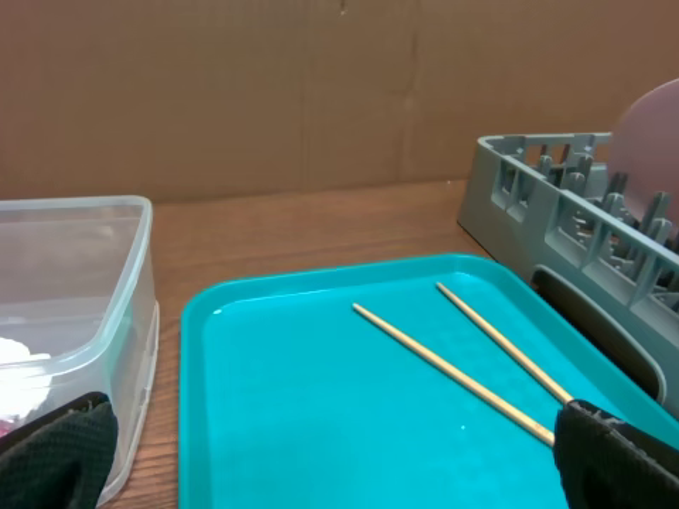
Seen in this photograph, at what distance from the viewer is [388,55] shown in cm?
57.7

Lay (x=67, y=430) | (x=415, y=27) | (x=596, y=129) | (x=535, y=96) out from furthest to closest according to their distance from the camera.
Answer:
(x=596, y=129) > (x=535, y=96) > (x=415, y=27) > (x=67, y=430)

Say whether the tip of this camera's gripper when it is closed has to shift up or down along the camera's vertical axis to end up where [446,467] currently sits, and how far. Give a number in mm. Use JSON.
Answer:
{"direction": "down", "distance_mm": 93}

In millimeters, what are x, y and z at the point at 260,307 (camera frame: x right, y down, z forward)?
(-69, 46, 402)

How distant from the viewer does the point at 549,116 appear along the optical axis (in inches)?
26.91

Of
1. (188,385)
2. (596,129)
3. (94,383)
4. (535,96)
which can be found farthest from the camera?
(596,129)

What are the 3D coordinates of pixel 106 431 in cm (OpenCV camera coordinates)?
(-4.7, 3.6, 9.2)

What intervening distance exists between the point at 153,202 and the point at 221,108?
15.0 cm

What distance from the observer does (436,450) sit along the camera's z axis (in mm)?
284

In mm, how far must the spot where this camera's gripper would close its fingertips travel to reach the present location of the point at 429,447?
216

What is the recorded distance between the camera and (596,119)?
708 millimetres

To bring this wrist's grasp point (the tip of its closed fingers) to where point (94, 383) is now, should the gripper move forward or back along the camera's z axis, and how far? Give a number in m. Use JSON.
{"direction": "forward", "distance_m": 0.112}

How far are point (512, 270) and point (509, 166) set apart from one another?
0.106 meters

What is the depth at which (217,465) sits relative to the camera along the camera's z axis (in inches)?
10.63

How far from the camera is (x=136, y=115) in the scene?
1.745 ft

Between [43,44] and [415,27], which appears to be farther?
[415,27]

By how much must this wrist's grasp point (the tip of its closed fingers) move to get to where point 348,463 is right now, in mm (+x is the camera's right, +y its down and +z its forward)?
(7, 91, 179)

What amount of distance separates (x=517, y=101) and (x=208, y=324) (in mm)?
533

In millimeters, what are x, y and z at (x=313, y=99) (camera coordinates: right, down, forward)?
(-33, -195, 577)

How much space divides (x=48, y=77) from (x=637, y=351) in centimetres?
61.3

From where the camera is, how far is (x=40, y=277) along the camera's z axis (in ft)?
1.166

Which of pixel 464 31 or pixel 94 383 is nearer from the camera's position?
pixel 94 383

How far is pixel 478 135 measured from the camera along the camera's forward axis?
665 millimetres

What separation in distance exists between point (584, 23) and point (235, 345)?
2.077 feet

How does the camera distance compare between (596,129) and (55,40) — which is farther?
(596,129)

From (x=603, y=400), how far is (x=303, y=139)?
441 millimetres

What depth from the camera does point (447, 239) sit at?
0.533 m
